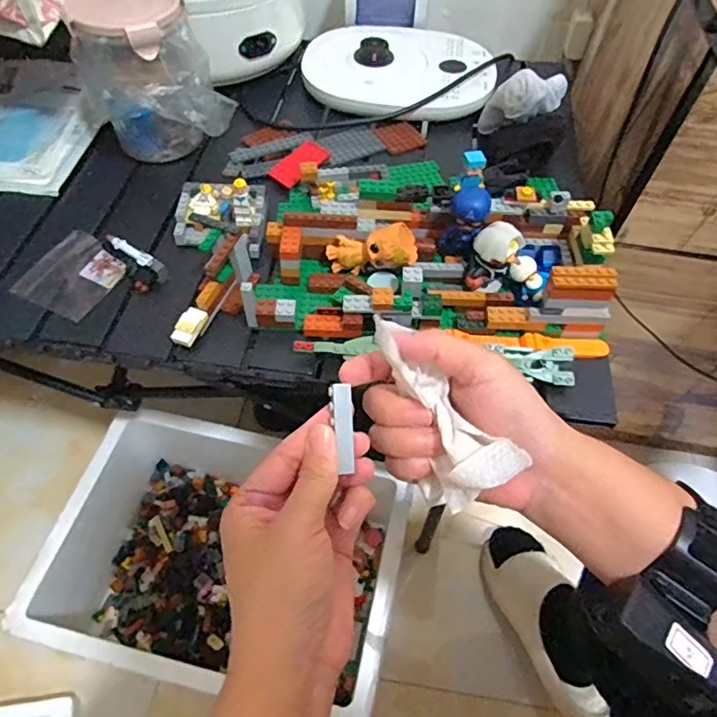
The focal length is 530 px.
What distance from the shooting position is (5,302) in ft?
1.522

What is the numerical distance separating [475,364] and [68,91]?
0.610 metres

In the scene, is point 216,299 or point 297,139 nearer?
point 216,299

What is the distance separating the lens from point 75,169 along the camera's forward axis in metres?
0.564

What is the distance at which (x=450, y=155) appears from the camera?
0.646 metres

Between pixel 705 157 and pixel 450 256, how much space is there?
245mm

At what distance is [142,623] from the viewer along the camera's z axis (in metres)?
0.718

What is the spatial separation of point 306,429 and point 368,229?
0.239m

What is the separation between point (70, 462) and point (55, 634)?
387mm

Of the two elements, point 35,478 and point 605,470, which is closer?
point 605,470

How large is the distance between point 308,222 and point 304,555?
0.300 m

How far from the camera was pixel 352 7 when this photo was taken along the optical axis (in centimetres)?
71.0

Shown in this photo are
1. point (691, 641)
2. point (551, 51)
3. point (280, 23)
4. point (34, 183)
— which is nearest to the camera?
point (691, 641)

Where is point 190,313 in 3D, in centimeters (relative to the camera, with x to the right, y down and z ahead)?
(-13.8, -3.7, 44.1)

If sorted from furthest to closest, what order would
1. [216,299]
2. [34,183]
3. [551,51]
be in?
[551,51]
[34,183]
[216,299]

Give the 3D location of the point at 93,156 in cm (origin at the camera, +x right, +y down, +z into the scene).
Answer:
(-28.6, -21.7, 57.6)

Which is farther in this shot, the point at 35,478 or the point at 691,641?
the point at 35,478

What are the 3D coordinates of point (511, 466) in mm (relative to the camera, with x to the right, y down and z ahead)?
(74, 53, 259)

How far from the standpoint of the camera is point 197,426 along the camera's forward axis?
28.29 inches

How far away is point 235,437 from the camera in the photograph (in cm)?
72.0

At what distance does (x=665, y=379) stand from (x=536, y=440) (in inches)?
23.09

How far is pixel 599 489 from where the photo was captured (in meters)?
0.286

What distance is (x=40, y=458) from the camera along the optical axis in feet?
2.965
